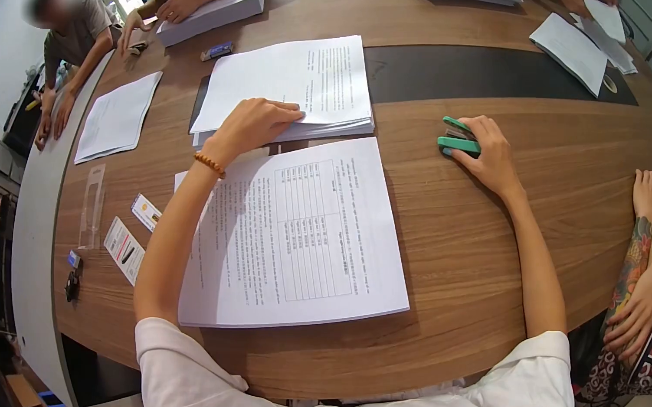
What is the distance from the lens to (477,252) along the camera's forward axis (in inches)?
12.60

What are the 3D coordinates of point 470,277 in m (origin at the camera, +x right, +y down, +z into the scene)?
(0.190, 0.103, 0.312)

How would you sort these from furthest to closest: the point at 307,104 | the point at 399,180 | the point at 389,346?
the point at 307,104, the point at 399,180, the point at 389,346

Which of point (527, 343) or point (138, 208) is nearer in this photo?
point (527, 343)

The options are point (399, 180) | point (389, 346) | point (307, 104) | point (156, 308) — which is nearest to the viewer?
point (156, 308)

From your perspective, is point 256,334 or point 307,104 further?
point 307,104

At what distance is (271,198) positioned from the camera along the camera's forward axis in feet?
1.08

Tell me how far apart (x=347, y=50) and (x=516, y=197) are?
0.38 m

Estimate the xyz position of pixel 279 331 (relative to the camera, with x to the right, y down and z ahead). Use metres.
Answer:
(-0.064, 0.169, 0.323)

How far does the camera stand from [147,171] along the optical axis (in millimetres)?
429

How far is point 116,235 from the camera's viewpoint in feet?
1.29

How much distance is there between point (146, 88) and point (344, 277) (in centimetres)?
60.7

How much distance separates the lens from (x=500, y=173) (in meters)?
0.31

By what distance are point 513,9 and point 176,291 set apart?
0.94 m

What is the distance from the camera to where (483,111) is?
1.213 ft

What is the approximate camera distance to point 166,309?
234 millimetres

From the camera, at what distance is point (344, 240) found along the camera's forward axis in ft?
0.99

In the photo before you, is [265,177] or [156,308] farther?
[265,177]

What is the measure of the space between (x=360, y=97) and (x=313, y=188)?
0.578 feet

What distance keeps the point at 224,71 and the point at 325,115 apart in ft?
0.82

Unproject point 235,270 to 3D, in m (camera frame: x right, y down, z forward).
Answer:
(-0.111, 0.081, 0.307)

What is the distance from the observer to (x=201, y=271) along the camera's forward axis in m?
0.31

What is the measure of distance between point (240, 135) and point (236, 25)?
1.421 ft
